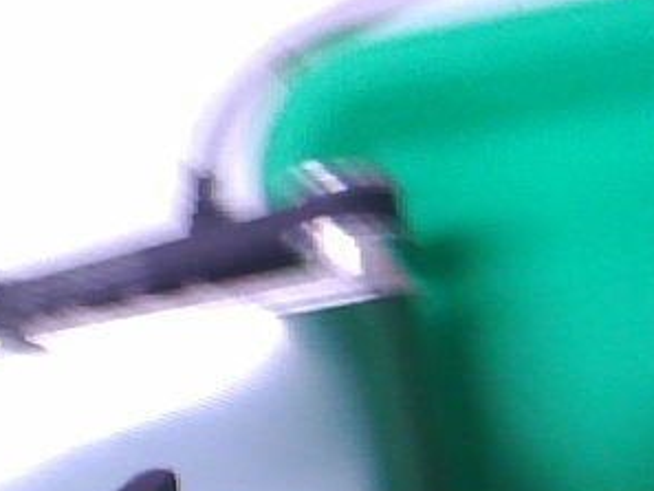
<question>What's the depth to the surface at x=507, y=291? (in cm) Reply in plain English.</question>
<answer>About 28.9 centimeters from the camera.</answer>
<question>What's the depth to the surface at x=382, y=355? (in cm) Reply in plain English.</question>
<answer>About 23.3 centimeters from the camera.</answer>
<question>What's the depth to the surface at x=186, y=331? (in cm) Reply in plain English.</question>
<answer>About 23.1 centimeters from the camera.</answer>
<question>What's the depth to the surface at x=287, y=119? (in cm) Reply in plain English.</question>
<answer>About 28.4 centimeters from the camera.</answer>
